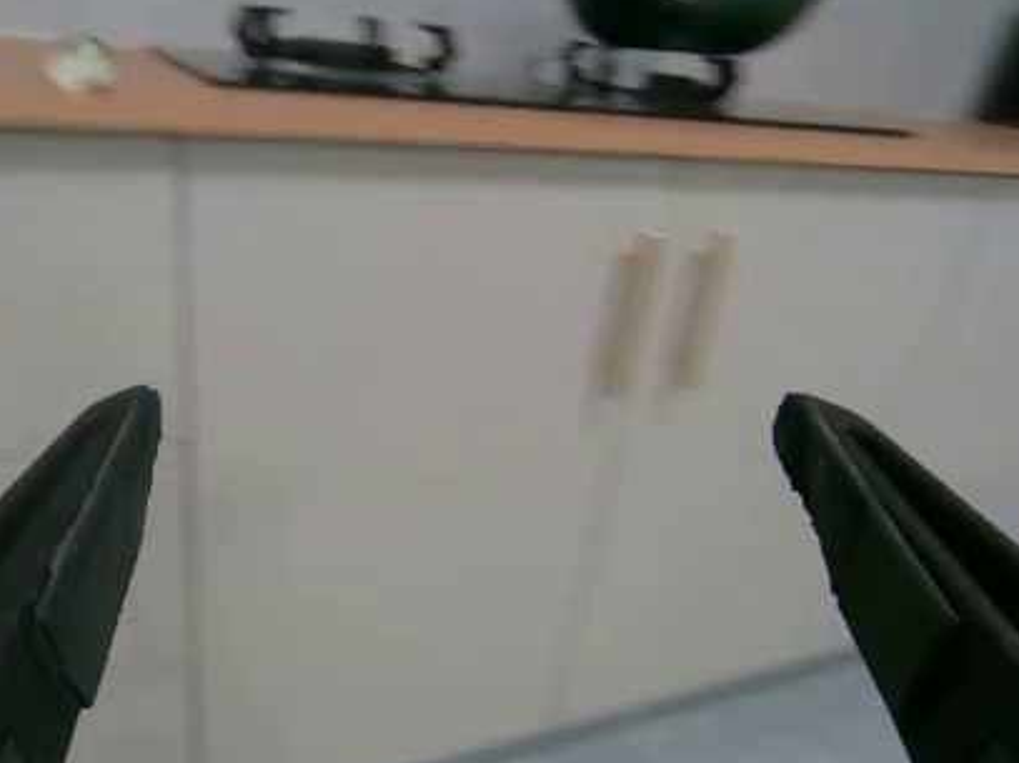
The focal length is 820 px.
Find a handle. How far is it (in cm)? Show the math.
Position in the image: (704, 283)
Edges: (678, 386), (718, 231)
Size in pixels = √((718 - 678)² + (386 - 231)²) = 160 px
True size ≈ 16.9 cm
Distance = focal length × true size / size in pixels = 820 × 16.9 / 160 = 86.6 cm
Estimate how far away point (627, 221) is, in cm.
74.7
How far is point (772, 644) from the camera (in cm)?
127.1
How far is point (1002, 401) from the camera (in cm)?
119.7
